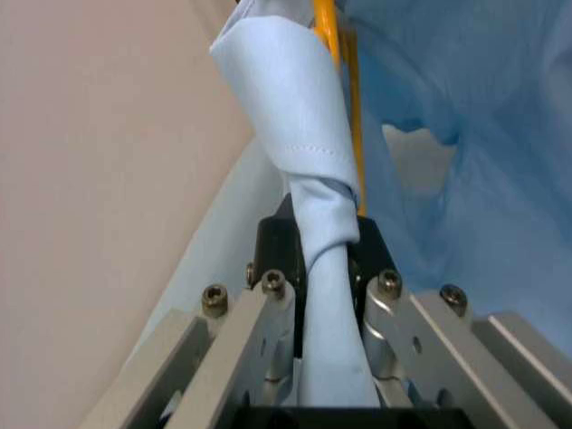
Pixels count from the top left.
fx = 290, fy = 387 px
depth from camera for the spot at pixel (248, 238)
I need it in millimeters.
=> 573 mm
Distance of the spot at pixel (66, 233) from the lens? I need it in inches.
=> 15.1 in
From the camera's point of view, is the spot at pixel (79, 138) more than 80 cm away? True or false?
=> false
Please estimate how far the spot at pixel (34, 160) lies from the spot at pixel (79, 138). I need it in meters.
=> 0.061 m
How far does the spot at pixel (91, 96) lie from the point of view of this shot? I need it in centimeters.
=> 44.9 cm
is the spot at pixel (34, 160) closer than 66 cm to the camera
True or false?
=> true
